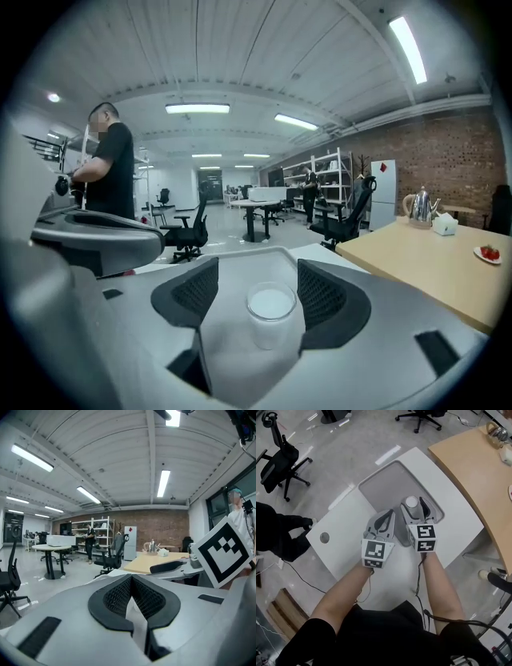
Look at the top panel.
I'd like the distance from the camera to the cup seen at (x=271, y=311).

16 cm

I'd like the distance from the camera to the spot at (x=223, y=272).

28 cm

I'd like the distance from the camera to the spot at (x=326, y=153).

358 cm

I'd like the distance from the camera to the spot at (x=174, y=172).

529 cm

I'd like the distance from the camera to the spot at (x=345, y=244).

41 cm

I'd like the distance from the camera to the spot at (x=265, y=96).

181 cm

